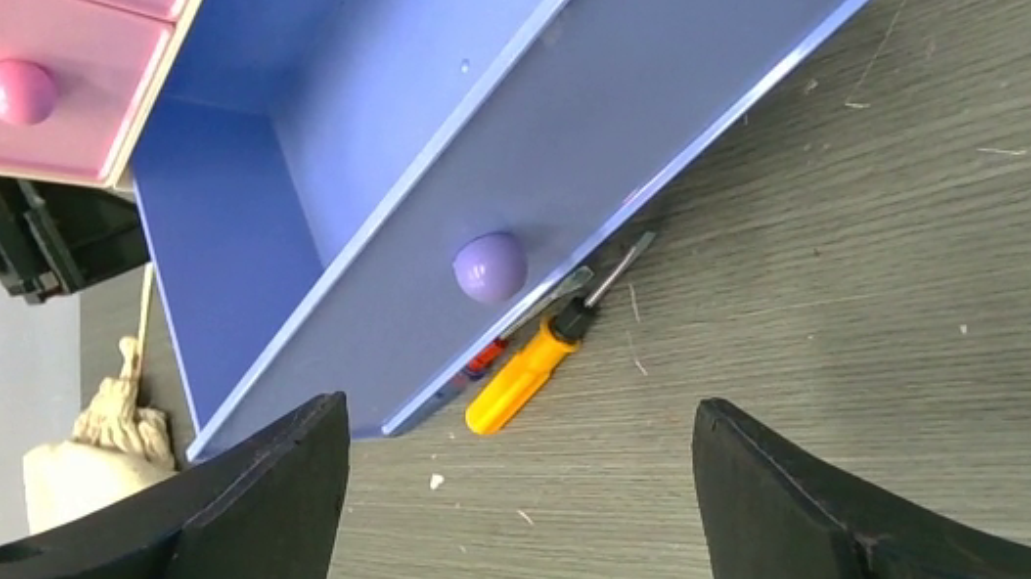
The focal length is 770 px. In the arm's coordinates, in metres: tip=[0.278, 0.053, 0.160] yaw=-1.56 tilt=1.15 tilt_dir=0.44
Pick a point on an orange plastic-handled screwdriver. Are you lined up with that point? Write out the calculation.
Orange plastic-handled screwdriver: at (560, 337)
Where the gripper would land if it went straight down: (829, 404)
Error right in the image ~ -0.106 m
Error up in the image ~ 0.028 m
Image right, in the arm's axes = (cos(yaw), sin(yaw)) = (cos(-1.56), sin(-1.56)) = (0.011, -1.000)
Image up, in the arm's axes = (-sin(yaw), cos(yaw)) = (1.000, 0.011)
Move = error right * image right + error up * image up = -0.106 * (0.011, -1.000) + 0.028 * (1.000, 0.011) = (0.027, 0.106) m
Goal = tip + move = (0.278, 0.053) + (0.027, 0.106) = (0.305, 0.159) m
Length of the move = sqrt(0.027**2 + 0.106**2) = 0.109 m
Lined up (within 0.02 m)? 0.109 >= 0.02, so no
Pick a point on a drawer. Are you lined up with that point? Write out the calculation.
Drawer: at (63, 63)
Where the gripper would land if it went straight down: (829, 404)
Error right in the image ~ -0.154 m
Error up in the image ~ 0.106 m
Image right, in the arm's axes = (cos(yaw), sin(yaw)) = (cos(-1.56), sin(-1.56)) = (0.011, -1.000)
Image up, in the arm's axes = (-sin(yaw), cos(yaw)) = (1.000, 0.011)
Move = error right * image right + error up * image up = -0.154 * (0.011, -1.000) + 0.106 * (1.000, 0.011) = (0.104, 0.155) m
Goal = tip + move = (0.278, 0.053) + (0.104, 0.155) = (0.382, 0.208) m
Length of the move = sqrt(0.104**2 + 0.155**2) = 0.187 m
Lined up (within 0.02 m)? 0.187 >= 0.02, so no
